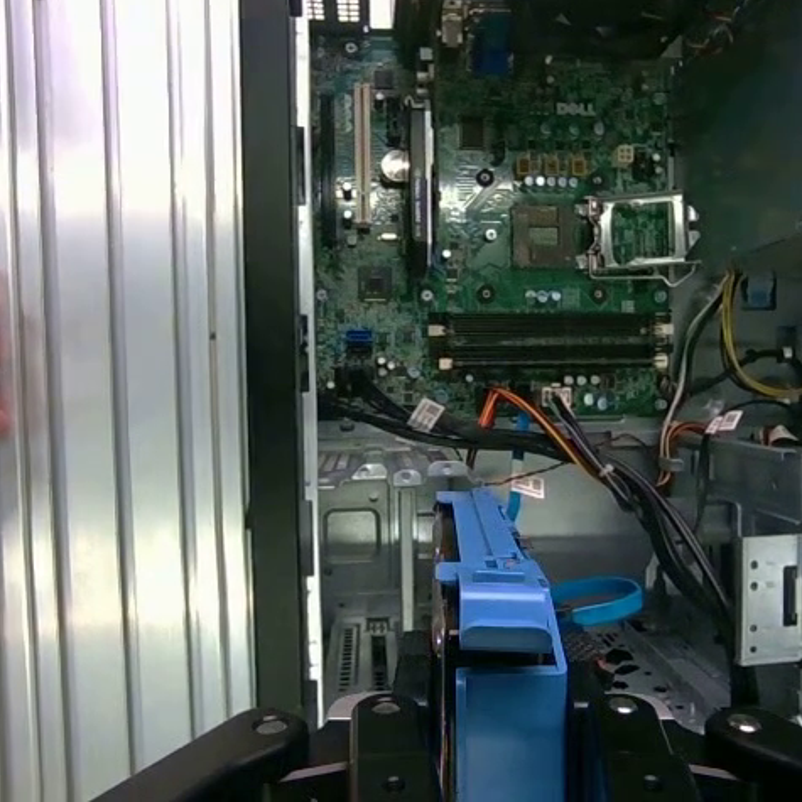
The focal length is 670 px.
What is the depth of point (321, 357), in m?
0.422
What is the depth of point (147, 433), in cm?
43.2
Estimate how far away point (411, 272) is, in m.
0.429
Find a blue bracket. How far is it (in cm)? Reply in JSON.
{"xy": [510, 699], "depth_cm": 12.8}
